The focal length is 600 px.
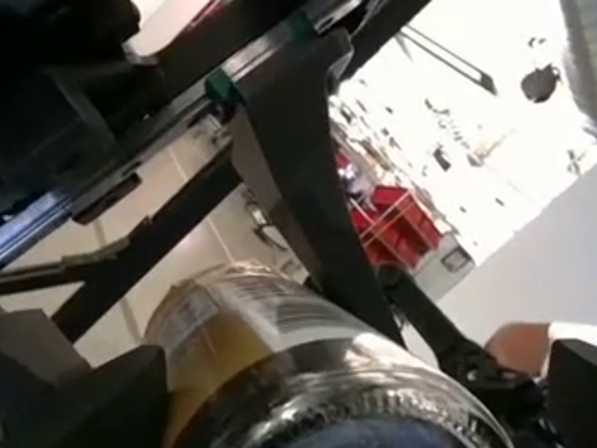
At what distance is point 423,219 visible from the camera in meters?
4.511

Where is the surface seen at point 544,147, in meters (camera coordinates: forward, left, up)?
(3.771, -1.547, 0.475)

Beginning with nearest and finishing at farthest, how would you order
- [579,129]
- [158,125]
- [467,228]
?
[158,125]
[579,129]
[467,228]

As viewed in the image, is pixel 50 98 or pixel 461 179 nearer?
pixel 50 98

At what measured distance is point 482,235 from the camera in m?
3.892

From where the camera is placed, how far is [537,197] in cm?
373.6

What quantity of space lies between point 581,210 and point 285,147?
3.395 m

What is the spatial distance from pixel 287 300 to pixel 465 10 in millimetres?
4094

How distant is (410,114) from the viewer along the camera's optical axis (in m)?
4.461

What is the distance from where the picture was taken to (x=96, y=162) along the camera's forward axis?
5.08 inches

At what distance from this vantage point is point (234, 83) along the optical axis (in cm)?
13.0

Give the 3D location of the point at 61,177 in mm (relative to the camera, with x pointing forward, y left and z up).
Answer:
(126, 50, 10)

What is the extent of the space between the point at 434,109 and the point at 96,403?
4402mm

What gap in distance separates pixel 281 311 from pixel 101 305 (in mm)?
641

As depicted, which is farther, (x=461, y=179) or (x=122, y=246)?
(x=461, y=179)

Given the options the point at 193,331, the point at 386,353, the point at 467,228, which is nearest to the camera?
the point at 386,353

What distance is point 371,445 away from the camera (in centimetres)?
7.9

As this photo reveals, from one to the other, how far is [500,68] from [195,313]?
4.087 meters

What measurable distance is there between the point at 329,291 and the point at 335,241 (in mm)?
13

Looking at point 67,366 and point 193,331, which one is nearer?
point 193,331

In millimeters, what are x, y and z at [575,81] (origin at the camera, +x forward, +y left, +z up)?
(3384, -1557, 795)

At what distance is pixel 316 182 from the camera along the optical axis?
138 mm

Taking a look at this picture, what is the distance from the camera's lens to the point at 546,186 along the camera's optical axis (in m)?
3.721
